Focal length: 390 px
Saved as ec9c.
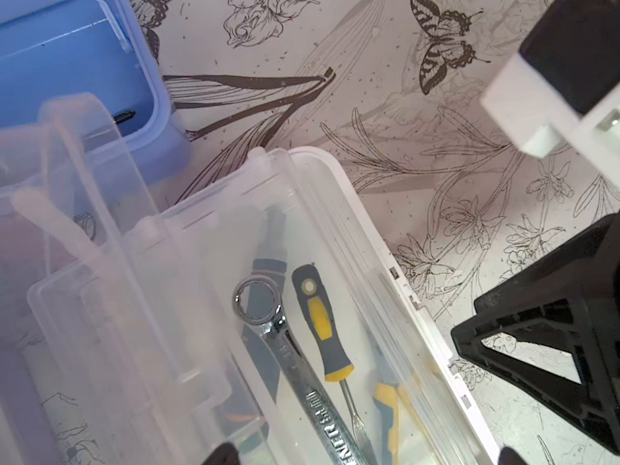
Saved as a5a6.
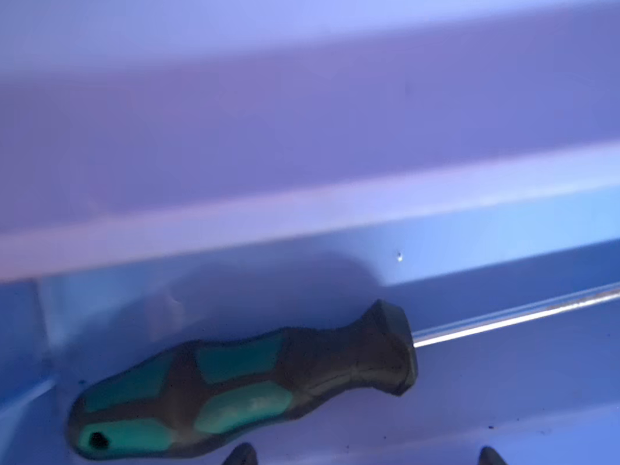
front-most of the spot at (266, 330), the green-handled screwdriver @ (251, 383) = green-handled screwdriver @ (251, 383)
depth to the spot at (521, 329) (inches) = 5.3
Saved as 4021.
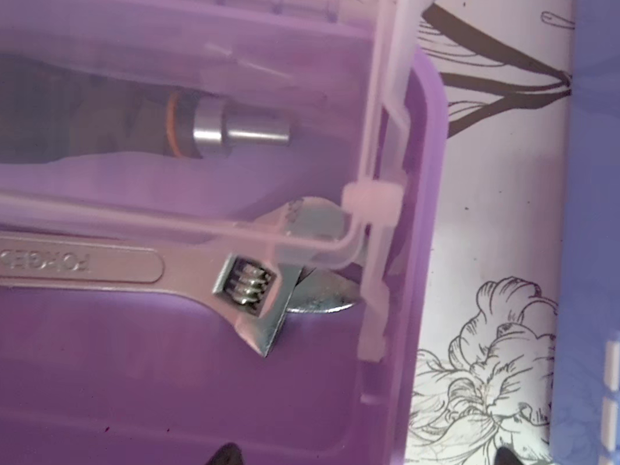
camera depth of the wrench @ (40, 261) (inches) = 7.5
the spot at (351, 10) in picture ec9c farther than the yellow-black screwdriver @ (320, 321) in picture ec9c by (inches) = 3.0
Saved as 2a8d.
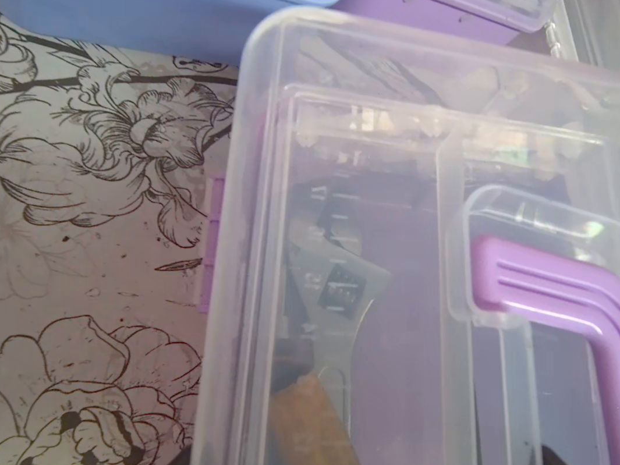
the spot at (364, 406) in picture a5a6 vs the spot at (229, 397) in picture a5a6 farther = spot at (364, 406) in picture a5a6
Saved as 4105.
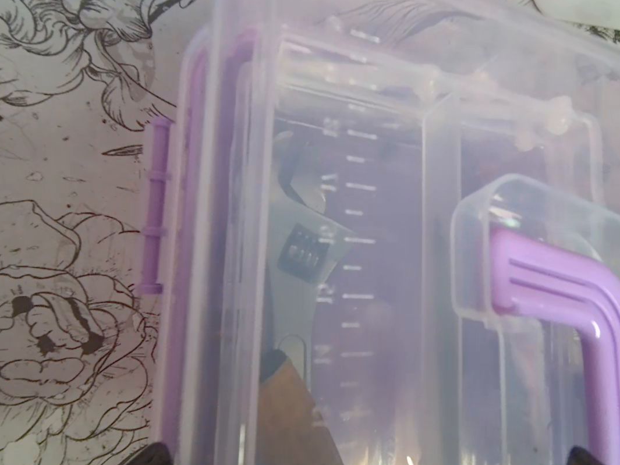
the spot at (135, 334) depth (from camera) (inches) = 7.1
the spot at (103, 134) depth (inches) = 7.5
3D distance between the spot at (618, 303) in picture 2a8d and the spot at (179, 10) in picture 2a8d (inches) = 8.0
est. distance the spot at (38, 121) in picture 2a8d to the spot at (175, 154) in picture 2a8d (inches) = 2.2
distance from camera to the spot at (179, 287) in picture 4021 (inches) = 6.9
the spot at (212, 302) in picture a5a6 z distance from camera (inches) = 5.8
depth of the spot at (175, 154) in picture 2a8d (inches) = 8.5
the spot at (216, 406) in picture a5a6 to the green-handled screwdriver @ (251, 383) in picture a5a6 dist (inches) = 0.4
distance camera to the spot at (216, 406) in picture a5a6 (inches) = 4.6
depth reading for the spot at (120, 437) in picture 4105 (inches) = 6.8
